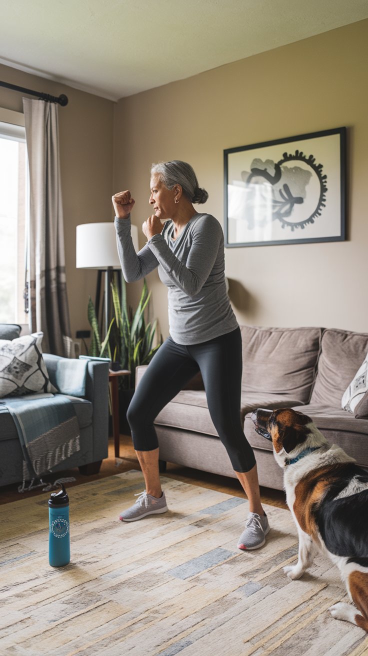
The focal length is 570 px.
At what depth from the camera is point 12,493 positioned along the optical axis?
2.90 metres

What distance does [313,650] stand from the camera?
5.11 ft

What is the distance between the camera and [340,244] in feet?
11.4

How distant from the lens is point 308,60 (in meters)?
3.53

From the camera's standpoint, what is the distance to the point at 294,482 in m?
1.92

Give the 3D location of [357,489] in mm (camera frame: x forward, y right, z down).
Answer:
(1697, 513, 476)

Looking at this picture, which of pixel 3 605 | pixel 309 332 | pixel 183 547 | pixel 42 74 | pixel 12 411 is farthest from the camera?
pixel 42 74

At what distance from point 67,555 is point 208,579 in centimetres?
51

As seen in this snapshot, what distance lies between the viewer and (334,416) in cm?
257

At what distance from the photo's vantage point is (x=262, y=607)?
70.0 inches

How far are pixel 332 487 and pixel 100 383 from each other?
1.72 metres

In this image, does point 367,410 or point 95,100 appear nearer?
point 367,410

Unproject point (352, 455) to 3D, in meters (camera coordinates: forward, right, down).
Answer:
(2.44, 0.72, 0.54)

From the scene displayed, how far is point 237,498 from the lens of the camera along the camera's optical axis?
2.80 metres

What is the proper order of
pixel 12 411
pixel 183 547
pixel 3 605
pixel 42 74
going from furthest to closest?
pixel 42 74, pixel 12 411, pixel 183 547, pixel 3 605

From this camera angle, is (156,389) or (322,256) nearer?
(156,389)

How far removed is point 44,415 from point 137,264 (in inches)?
39.7

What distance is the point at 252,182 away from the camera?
3818 mm

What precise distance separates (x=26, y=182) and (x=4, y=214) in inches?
11.0

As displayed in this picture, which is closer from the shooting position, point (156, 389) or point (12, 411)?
point (156, 389)

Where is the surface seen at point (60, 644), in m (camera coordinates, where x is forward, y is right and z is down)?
(1.58, -0.34, 0.87)

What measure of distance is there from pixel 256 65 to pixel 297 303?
1593mm

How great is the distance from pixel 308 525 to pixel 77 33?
122 inches
